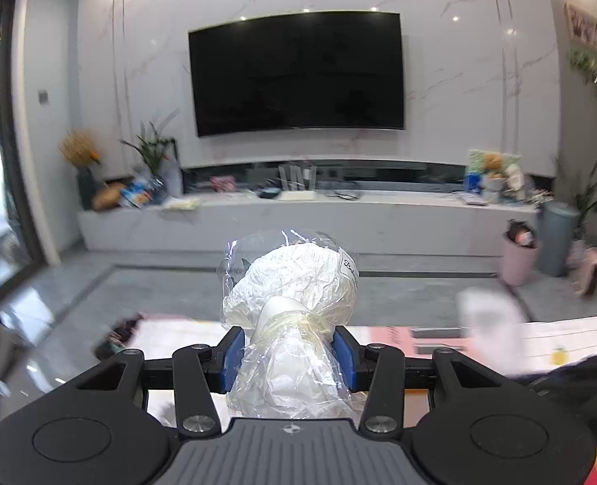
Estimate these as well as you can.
Q: Relative to the camera, is the surface at (520,214) farther off than the surface at (144,259)?
A: no
Q: is the surface at (550,206) nearer to camera compared to the surface at (500,406)
A: no
Q: How far would I have to move to get from the surface at (144,259) to the surface at (419,115) in a straight line (m)? Roughly is fine. Tell me briefly.
A: Approximately 1.9 m.
